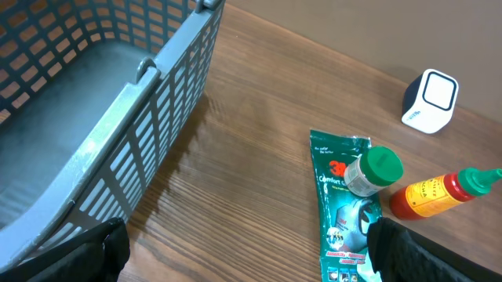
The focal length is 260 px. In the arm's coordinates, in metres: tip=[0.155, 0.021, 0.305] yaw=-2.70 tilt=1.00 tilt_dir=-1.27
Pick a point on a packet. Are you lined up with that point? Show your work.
Packet: pixel (349, 211)
Going straight down, the gripper lands at: (202, 273)
Error right in the picture ≈ 0.245 m
Error up in the picture ≈ 0.102 m
Picture right, in the arm's axes = (cos(yaw), sin(yaw)) = (cos(-2.70), sin(-2.70)) = (-0.904, -0.427)
Picture up, in the arm's axes = (-sin(yaw), cos(yaw)) = (0.427, -0.904)
Move = error right × picture right + error up × picture up = 0.245 × (-0.904, -0.427) + 0.102 × (0.427, -0.904) = (-0.178, -0.197) m
Target = tip + move = (0.155, 0.021) + (-0.178, -0.197) = (-0.023, -0.176) m
Length of the move = √((-0.178)² + (-0.197)²) = 0.266 m
Lined up (within 0.02 m)? 0.266 ≥ 0.02, so no
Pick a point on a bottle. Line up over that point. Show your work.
Bottle: pixel (431, 196)
Going straight down, the gripper lands at: (202, 273)
Error right in the picture ≈ 0.348 m
Error up in the picture ≈ 0.113 m
Picture right, in the arm's axes = (cos(yaw), sin(yaw)) = (cos(-2.70), sin(-2.70)) = (-0.904, -0.427)
Picture up, in the arm's axes = (-sin(yaw), cos(yaw)) = (0.427, -0.904)
Move = error right × picture right + error up × picture up = 0.348 × (-0.904, -0.427) + 0.113 × (0.427, -0.904) = (-0.266, -0.251) m
Target = tip + move = (0.155, 0.021) + (-0.266, -0.251) = (-0.111, -0.230) m
Length of the move = √((-0.266)² + (-0.251)²) = 0.366 m
Lined up to begin with (within 0.02 m)? 0.366 ≥ 0.02, so no
